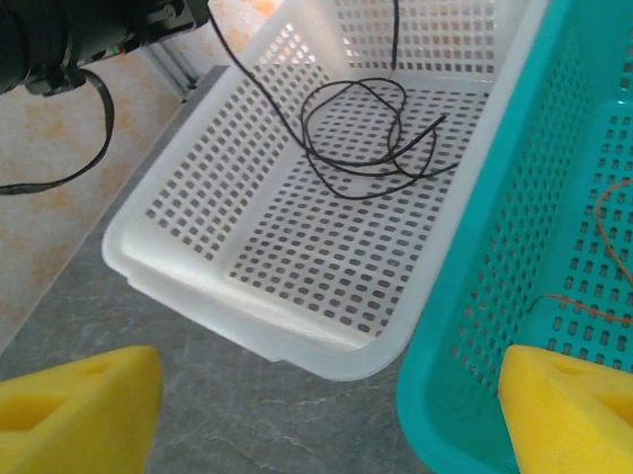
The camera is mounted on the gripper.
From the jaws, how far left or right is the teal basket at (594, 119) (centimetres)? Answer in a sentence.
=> To be in line with the teal basket at (594, 119), the fingertips should slide 21.6 cm right.
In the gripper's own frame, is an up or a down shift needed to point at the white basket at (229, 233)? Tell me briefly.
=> You'd move down.
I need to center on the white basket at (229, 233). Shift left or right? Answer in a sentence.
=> With respect to the fingers, the white basket at (229, 233) is located on the left.
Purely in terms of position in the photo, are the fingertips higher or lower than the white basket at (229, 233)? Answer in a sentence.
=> The fingertips are lower in the photo.
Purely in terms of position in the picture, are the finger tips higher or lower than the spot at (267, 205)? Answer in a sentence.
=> In the picture, the finger tips appear lower than the spot at (267, 205).
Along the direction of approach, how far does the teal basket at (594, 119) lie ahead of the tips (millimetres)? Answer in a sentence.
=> The forward distance from the fingertips along the tool axis to the teal basket at (594, 119) is 283 mm.
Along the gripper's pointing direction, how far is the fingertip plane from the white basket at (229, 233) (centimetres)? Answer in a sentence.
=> The fingertips would draw even with the white basket at (229, 233) after a forward move of 29.9 cm.
